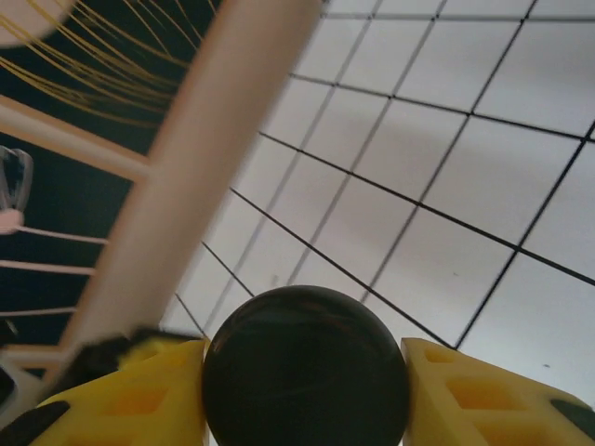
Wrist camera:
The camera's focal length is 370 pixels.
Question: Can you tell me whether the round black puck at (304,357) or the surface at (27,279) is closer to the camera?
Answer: Between the round black puck at (304,357) and the surface at (27,279), the lens is nearest to the round black puck at (304,357).

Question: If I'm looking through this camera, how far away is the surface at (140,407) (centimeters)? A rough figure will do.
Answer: From where the picture was taken, the surface at (140,407) is about 7 centimeters away.

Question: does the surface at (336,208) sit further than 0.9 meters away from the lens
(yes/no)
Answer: no

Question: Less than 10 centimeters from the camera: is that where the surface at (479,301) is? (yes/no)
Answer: no

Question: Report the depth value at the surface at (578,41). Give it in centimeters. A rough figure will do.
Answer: The surface at (578,41) is at a depth of 31 centimeters.

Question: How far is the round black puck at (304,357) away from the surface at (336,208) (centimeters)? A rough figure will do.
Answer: Taking depth into account, the round black puck at (304,357) and the surface at (336,208) are 36 centimeters apart.

